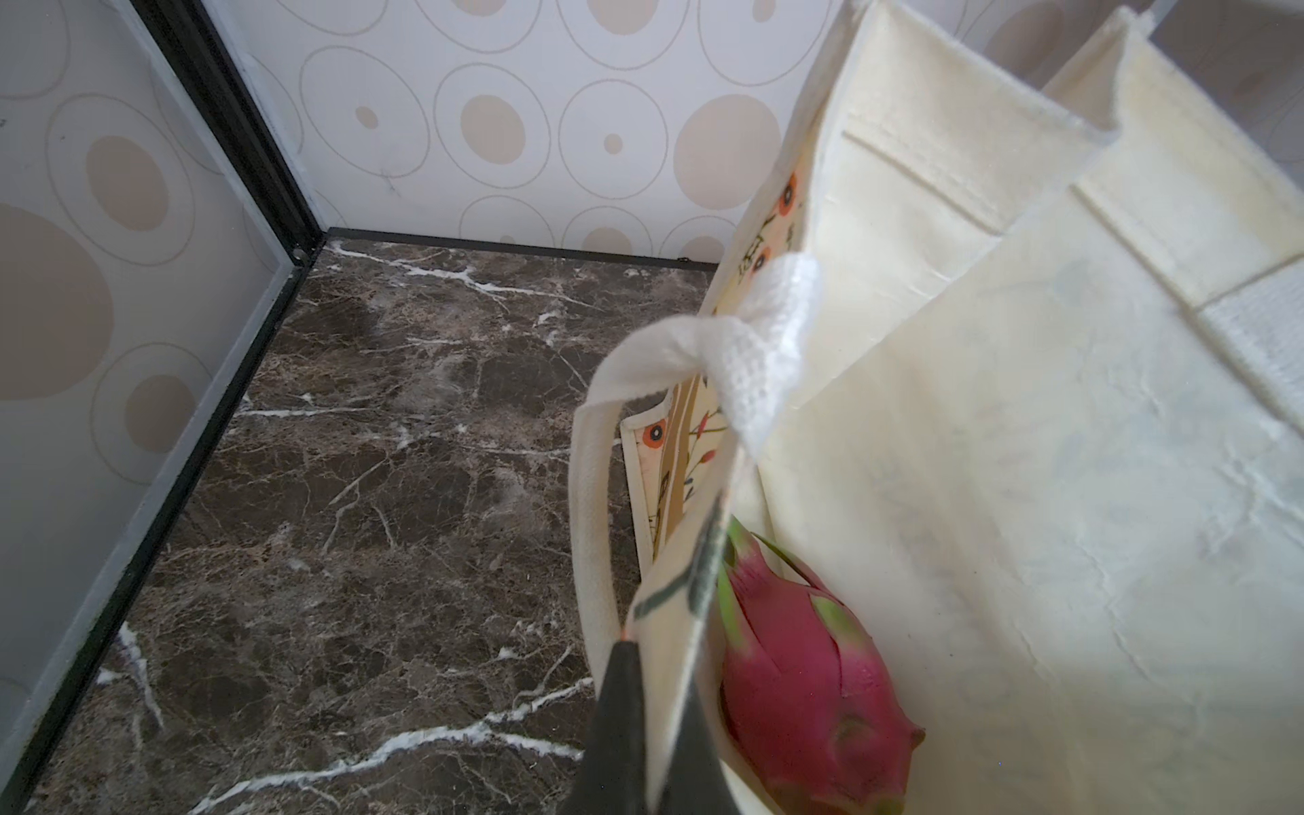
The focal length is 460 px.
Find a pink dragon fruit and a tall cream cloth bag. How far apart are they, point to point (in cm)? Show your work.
Pink dragon fruit: at (826, 737), depth ≈ 20.1 cm
Tall cream cloth bag: at (1021, 456), depth ≈ 19.0 cm
Offset in the image plane ≈ 14.0 cm
Depth offset = 20.1 − 19.0 = 1.1 cm
Distance = √(offset in the image plane² + depth offset²) = √(14.0² + 1.1²) = 14.0 cm
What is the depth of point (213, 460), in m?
0.331
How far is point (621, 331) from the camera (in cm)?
44.2
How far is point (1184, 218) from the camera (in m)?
0.133
